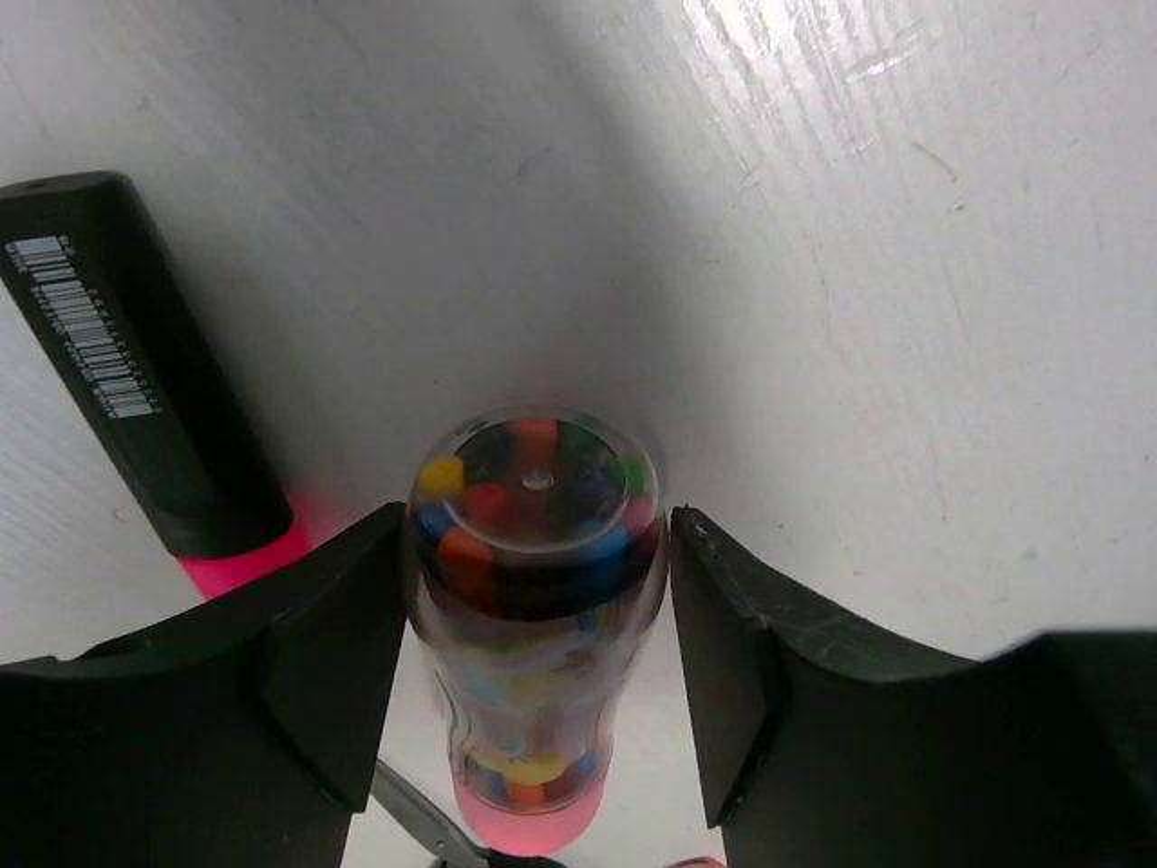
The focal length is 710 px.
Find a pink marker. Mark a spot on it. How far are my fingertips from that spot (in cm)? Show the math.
Where the fingertips would meet: at (539, 520), depth: about 14.9 cm
Pink marker: at (85, 272), depth: about 11.0 cm
Ahead = object depth - fingertip depth = 11.0 - 14.9 = -3.9 cm
Right of the fingertips: about -7.0 cm
Down from the fingertips: about -4.3 cm
Total distance = sqrt(ahead^2 + right^2 + down^2) = sqrt((-3.9)^2 + (-7.0)^2 + (-4.3)^2) = 9.1 cm
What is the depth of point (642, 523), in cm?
12.4
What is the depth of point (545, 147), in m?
0.113
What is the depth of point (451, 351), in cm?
13.6
